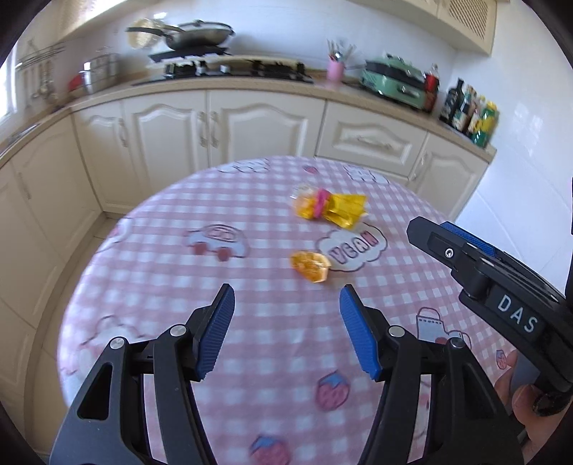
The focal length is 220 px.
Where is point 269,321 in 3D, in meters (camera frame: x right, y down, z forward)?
(-0.013, 0.071, 0.169)

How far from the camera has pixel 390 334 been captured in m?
0.072

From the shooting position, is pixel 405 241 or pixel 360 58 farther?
pixel 360 58

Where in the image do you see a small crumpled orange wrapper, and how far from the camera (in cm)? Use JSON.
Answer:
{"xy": [311, 266], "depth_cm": 20.3}

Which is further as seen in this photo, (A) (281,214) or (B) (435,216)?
(B) (435,216)

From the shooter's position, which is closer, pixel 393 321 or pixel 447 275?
pixel 393 321

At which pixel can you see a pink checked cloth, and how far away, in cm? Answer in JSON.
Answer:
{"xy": [150, 229], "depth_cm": 21.4}

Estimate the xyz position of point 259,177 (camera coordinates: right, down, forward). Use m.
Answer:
(-0.037, -0.078, 0.303)

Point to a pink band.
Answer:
(322,202)

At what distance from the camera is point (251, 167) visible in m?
0.320

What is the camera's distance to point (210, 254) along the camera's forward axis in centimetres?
20.6

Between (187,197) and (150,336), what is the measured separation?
0.176 m

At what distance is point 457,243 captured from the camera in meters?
0.094

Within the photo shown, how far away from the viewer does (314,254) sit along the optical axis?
212 mm

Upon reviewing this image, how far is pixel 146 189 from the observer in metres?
0.918

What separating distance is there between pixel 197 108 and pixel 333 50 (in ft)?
2.433

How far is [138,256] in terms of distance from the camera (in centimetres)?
18.8

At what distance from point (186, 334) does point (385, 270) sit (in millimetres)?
206

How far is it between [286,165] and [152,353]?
31.7 centimetres

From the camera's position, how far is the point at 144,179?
87.3cm
